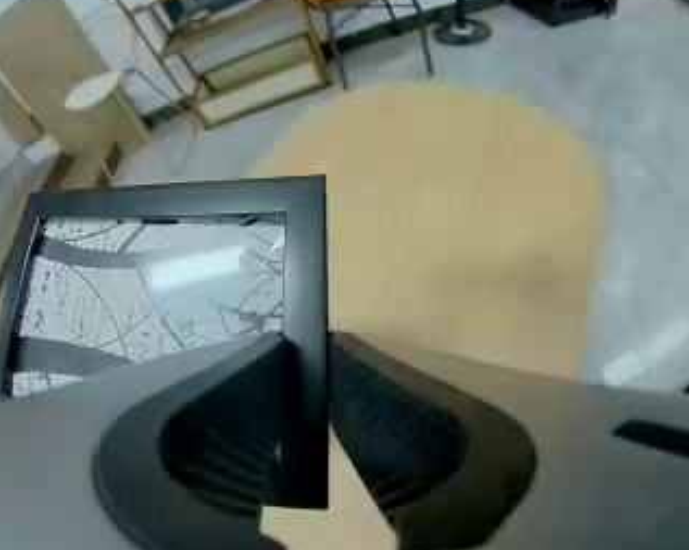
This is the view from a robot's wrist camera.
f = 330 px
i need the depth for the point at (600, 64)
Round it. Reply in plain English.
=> Depth: 103cm.
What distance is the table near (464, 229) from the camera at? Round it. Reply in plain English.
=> 40cm from the camera.
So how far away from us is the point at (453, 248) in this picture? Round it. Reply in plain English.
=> Around 39cm.
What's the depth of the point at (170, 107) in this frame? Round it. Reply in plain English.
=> Roughly 152cm from the viewpoint.
